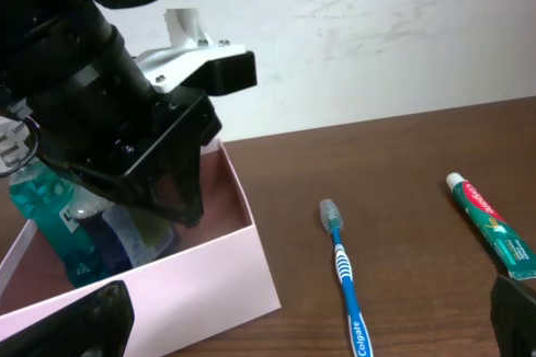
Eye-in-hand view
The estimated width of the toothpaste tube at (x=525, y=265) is 1.0 inches.
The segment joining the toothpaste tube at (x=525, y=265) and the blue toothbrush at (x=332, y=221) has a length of 6.7 inches.
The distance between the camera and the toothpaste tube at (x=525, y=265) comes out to 11.1 inches.
